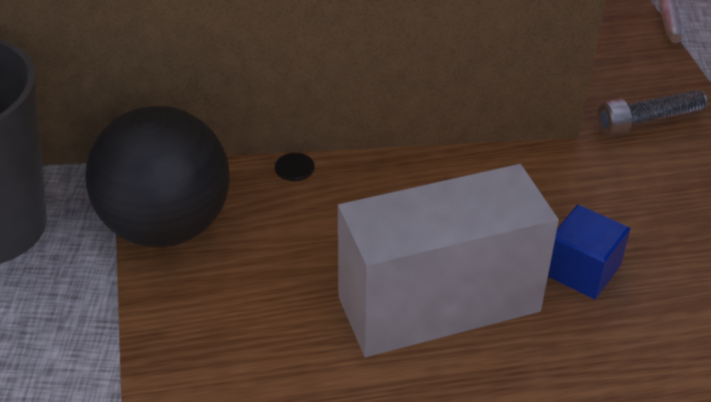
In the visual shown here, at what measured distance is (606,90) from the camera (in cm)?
59.7

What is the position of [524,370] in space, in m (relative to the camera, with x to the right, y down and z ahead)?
(0.073, 0.073, 0.451)

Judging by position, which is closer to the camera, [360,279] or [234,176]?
[360,279]

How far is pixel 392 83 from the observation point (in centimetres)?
53.0

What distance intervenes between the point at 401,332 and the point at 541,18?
0.174 m

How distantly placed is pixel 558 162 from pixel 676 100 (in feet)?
0.253

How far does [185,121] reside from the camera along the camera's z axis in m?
0.474

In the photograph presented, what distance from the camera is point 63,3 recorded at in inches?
18.99

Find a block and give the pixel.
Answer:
(443, 258)

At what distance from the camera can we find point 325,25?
1.651ft

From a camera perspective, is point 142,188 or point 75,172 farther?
point 75,172

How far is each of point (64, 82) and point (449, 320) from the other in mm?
222

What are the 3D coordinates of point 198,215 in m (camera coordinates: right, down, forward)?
(-0.071, 0.007, 0.473)

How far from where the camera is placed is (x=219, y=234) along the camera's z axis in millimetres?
510

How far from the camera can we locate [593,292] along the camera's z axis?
0.477m

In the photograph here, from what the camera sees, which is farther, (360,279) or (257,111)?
(257,111)

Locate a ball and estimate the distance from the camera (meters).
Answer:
(158, 176), 0.458 meters

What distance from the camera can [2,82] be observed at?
491mm

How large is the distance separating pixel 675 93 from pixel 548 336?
20.4 cm
